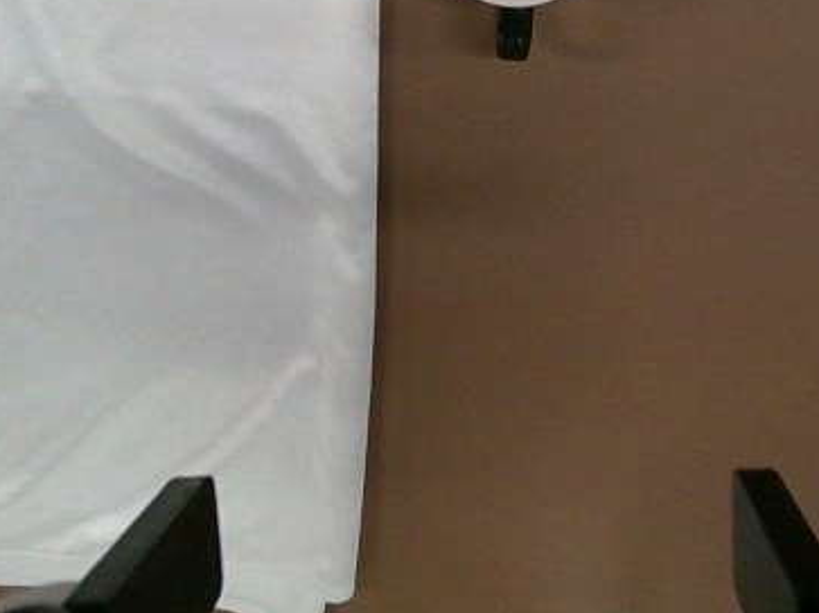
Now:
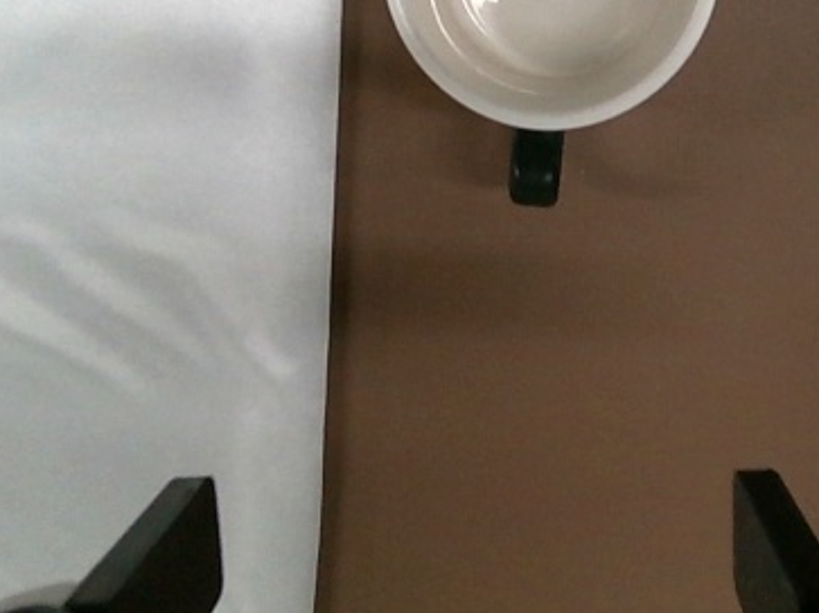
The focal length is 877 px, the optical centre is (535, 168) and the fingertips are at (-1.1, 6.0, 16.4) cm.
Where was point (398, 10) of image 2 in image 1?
out of view
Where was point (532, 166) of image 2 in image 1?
[510, 32]
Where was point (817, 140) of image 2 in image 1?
[706, 16]
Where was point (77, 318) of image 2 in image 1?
[203, 158]
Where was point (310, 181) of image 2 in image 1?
[362, 54]
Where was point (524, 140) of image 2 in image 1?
[505, 15]
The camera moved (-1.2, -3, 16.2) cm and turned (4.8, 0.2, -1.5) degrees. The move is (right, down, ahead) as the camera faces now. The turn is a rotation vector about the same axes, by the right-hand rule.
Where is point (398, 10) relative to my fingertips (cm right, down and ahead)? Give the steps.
Same point in image 1: out of view, so can't triangulate
Estimated depth ≈ 24.8 cm
Right of the camera = (x - centre x) · depth / focal length = (398 - 535) · 24.8 / 877 = -3.9 cm
Down from the camera = (y - centre y) · depth / focal length = (10 - 168) · 24.8 / 877 = -4.5 cm
From the fingertips = (right, down, depth) - fingertips = (-3.9, -4.5, 24.8) - (-1.1, 6.0, 16.4) = (-2.8, -10.5, 8.4) cm
Between the fingers? no
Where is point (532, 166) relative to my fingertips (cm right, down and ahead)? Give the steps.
Same point in image 1: (510, 32)
Lens distortion: small
With the camera's turn undone = (510, 32) rotated by (-4.8, -0.2, 1.5) degrees = (510, 106)
Shift in y = 106 - 166 = -60 px
Pixels from centre = 106 - 168 = -62 px
Depth = (focal length · move down - pixels from centre · move ahead) / shift = (877 · (-3) - (-62) · 16.2) / (-60) = (-2631 - (-1004.4)) / (-60) = -1626.6 / (-60) = 27.1 cm
Right of the camera = (x - centre x) · depth / focal length = (532 - 535) · 27.1 / 877 = -0.1 cm
Down from the camera = (y - centre y) · depth / focal length = (166 - 168) · 27.1 / 877 = -0.1 cm
From the fingertips = (right, down, depth) - fingertips = (-0.1, -0.1, 27.1) - (-1.1, 6.0, 16.4) = (1.0, -6.1, 10.7) cm
Between the fingers? no
